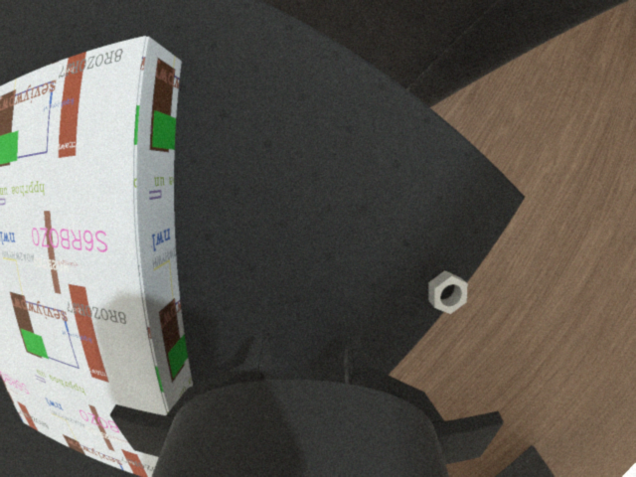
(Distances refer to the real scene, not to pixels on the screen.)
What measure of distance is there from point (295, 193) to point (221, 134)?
0.136 ft

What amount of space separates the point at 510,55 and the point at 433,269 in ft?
1.446

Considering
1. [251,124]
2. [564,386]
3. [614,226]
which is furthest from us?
[564,386]

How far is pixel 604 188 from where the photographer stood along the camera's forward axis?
90.6cm

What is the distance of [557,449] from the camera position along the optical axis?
121.1 cm

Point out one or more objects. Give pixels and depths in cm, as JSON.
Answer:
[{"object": "book", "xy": [91, 246], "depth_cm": 10.2}, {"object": "nut", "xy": [454, 298], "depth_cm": 13.3}]

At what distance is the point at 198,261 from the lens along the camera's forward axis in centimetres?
13.5

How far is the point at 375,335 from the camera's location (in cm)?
14.1

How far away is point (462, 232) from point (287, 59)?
0.109 m

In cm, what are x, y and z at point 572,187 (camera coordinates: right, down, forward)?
(99.1, -19.9, 91.2)

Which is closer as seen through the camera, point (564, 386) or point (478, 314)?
point (478, 314)

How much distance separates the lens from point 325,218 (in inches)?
5.15

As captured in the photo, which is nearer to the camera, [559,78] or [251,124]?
[251,124]

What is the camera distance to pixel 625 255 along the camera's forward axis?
962 mm

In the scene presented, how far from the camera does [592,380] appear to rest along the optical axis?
1.101m

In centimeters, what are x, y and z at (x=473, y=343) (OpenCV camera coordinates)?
(59.3, 40.0, 103.7)

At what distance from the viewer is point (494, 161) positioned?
0.905m

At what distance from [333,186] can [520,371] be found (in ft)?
4.653
